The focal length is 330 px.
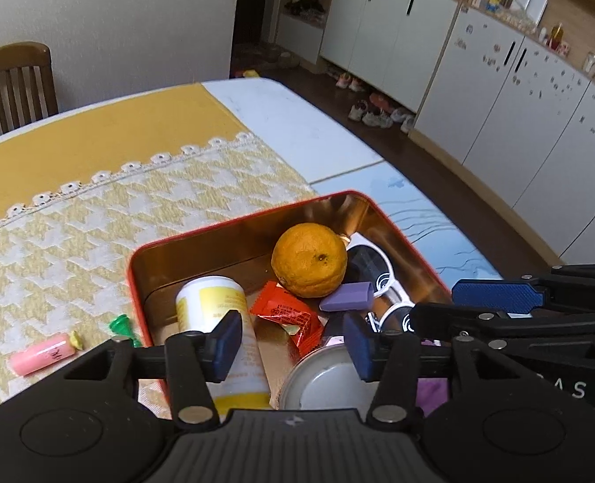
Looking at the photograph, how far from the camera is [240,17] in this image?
7.942ft

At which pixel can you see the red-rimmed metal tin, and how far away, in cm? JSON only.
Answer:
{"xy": [138, 271], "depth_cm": 18.6}

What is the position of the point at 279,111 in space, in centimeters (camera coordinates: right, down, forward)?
(-2.5, -18.3, 44.2)

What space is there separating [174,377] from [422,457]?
59 millimetres

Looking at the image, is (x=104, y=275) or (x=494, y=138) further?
(x=494, y=138)

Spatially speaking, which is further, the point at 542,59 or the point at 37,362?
the point at 542,59

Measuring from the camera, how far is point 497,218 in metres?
1.636

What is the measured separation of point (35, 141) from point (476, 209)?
1.879 metres

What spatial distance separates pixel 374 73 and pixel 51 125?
2.118 meters

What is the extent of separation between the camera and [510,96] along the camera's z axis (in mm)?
1336

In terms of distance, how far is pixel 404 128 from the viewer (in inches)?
79.23

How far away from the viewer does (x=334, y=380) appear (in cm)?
17.2

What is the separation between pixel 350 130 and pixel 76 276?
189.8cm

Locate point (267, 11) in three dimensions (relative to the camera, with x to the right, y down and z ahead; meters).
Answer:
(-0.269, -2.092, 2.474)

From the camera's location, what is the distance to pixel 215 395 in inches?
5.82

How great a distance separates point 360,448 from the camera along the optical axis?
5.1 cm

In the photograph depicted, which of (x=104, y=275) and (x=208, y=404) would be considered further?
(x=104, y=275)

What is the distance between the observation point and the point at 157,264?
199 mm
